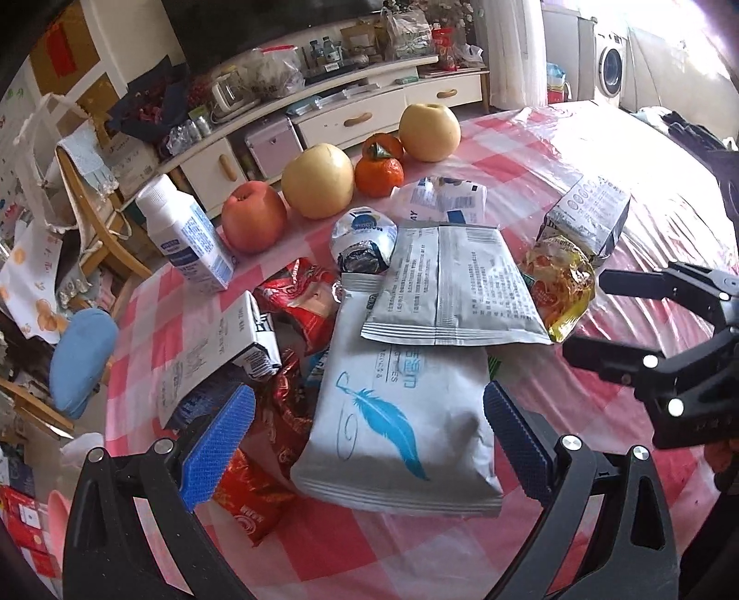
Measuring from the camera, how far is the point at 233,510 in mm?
125

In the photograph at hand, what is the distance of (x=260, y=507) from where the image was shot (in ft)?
0.429

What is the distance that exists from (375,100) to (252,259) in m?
1.229

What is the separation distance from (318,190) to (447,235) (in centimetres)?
13.5

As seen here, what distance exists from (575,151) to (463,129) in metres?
0.183

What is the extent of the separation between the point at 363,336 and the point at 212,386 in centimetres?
11.2

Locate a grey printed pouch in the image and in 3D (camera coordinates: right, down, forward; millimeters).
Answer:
[453,286], at (46, -10, 154)

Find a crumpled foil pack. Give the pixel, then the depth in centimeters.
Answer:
(365, 240), 20.0 centimeters

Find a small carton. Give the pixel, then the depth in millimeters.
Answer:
(222, 346), 167 millimeters

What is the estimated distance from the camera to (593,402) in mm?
137

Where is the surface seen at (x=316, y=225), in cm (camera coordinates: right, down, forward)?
(-5.9, -8.6, 29.7)

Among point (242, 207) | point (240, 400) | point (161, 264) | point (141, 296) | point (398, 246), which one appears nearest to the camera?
point (240, 400)

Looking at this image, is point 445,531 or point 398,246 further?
point 398,246

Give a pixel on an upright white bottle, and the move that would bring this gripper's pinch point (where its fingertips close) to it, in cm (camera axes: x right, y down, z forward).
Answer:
(185, 231), offset (-16.8, -10.1, 8.1)

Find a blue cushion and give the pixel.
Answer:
[83, 360]

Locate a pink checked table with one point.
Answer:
(624,259)

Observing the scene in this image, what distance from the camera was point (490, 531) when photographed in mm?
113

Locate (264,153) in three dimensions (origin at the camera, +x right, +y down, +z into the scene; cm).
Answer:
(-46.2, -65.6, 104.7)

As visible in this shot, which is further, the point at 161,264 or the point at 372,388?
the point at 161,264

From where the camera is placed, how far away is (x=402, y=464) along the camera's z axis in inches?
4.01

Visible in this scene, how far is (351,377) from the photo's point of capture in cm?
13.0

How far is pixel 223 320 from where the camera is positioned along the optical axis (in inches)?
7.29

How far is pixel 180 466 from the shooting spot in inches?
2.19
